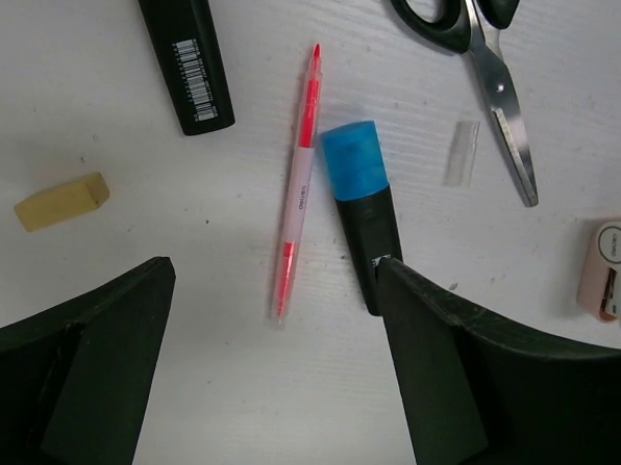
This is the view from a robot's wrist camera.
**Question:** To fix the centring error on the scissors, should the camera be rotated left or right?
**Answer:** Right.

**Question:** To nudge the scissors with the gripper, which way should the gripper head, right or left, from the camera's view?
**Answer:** Right.

